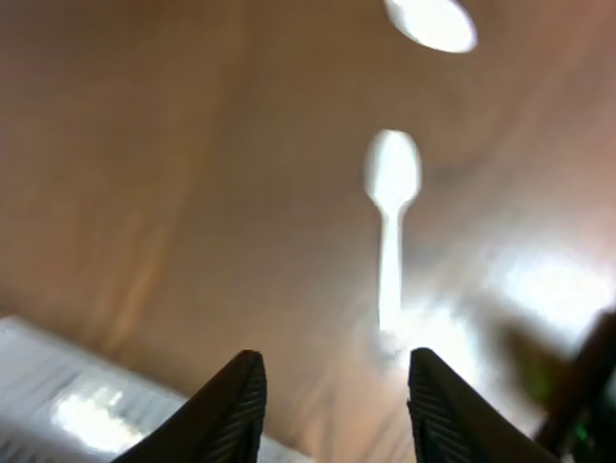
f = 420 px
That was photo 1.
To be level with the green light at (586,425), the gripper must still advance eighteen centimetres.
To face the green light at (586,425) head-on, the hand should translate twenty-two centimetres to the right and twenty-three centimetres down.
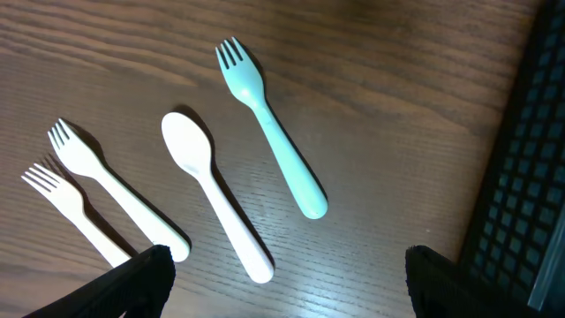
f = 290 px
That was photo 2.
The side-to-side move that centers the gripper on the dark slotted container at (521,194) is sixteen centimetres to the right.
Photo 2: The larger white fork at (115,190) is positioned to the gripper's left.
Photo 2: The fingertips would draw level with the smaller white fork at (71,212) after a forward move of thirteen centimetres.
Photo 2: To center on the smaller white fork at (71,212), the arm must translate left.
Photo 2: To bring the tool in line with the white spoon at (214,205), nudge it left.
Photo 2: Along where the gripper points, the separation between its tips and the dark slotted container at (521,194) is nine centimetres.
